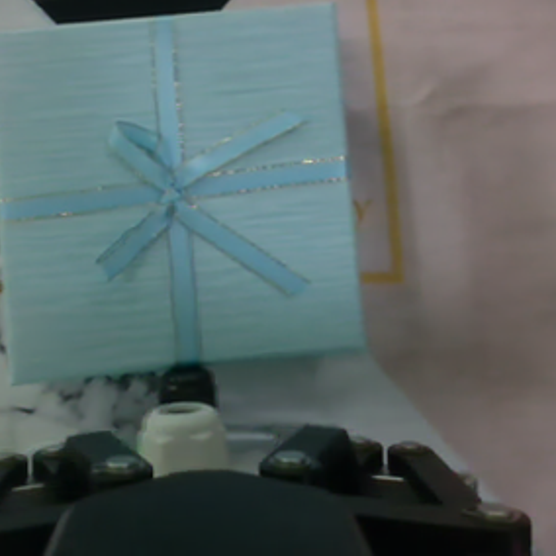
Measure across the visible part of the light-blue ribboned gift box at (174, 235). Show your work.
Physical size ~ 14.7 cm
Edge pixels: (155, 19), (186, 362)
Apparent size = sqrt((186 - 155)**2 + (362 - 19)**2) = 344 px
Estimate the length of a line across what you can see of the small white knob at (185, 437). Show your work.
Physical size ~ 2.6 cm
Edge pixels: (140, 443), (224, 433)
Apparent size = sqrt((224 - 140)**2 + (443 - 433)**2) = 85 px
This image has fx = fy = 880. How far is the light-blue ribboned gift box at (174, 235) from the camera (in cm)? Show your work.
Depth = focal length * physical size / apparent size = 880 * 14.7 / 344 = 37.6 cm
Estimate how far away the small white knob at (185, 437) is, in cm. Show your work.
Depth = focal length * physical size / apparent size = 880 * 2.6 / 85 = 26.9 cm
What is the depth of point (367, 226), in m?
0.446
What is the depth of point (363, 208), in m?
0.446
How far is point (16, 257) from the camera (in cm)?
37.5
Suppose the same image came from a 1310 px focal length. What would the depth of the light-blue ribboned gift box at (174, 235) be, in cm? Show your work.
Depth = focal length * physical size / apparent size = 1310 * 14.7 / 344 = 56.0 cm
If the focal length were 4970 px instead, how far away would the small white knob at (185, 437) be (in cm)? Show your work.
Depth = focal length * physical size / apparent size = 4970 * 2.6 / 85 = 152.0 cm
